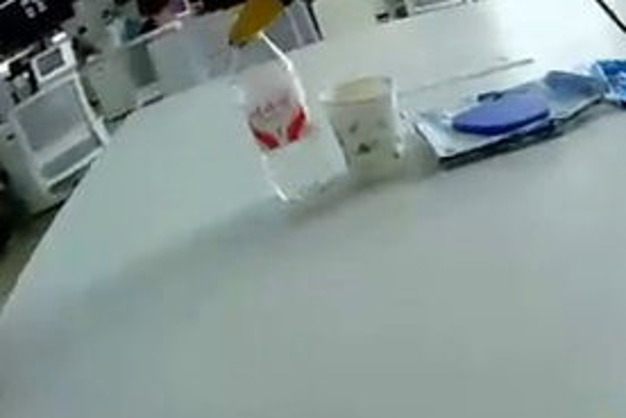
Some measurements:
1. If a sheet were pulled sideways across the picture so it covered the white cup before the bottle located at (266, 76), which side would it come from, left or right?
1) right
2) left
1) right
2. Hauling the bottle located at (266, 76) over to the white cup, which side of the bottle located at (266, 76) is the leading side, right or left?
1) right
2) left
1) right
